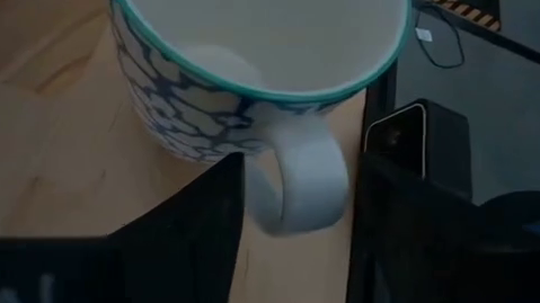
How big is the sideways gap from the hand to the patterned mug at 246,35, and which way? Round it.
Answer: 2 centimetres left
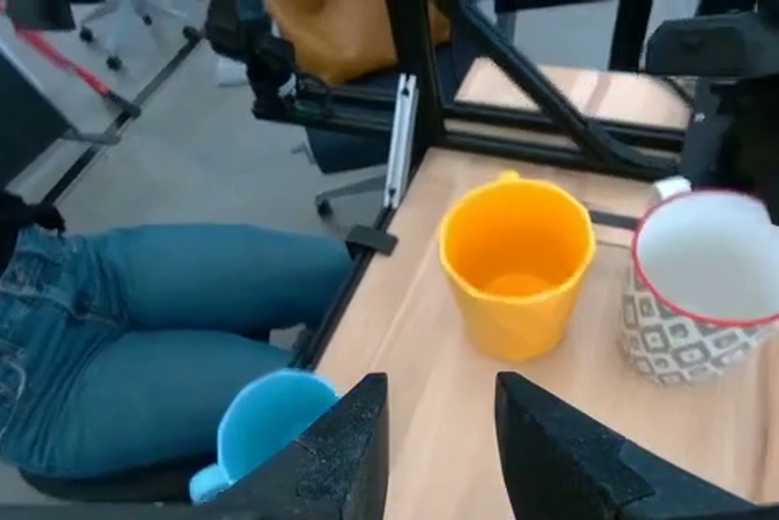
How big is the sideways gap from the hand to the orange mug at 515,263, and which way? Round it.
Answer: 7 centimetres right
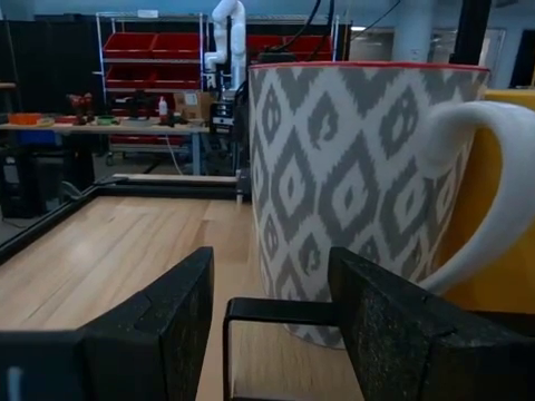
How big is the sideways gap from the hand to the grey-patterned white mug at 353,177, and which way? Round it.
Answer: 3 centimetres right
